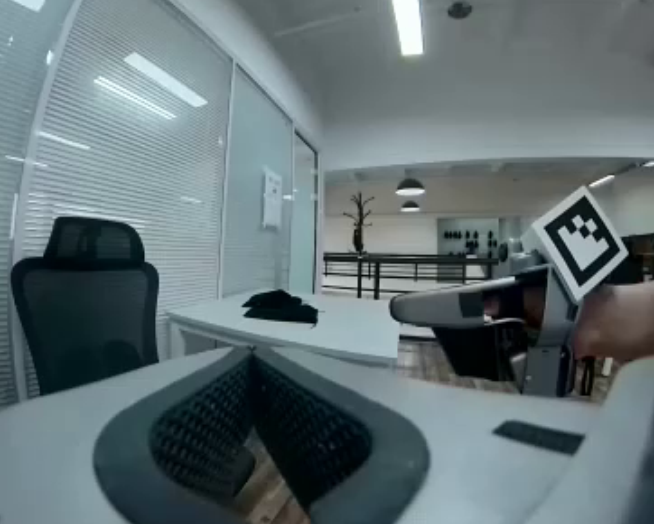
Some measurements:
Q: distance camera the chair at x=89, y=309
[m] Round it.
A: 0.67 m.
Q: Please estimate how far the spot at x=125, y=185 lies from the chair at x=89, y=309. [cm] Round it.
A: The distance is about 53 cm.
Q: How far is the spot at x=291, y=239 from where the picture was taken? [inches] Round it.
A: Around 104 in.
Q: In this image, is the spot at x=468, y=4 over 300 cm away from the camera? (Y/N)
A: N
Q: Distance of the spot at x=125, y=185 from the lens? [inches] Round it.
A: Close to 35 in.
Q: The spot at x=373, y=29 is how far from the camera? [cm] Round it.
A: 228 cm from the camera.
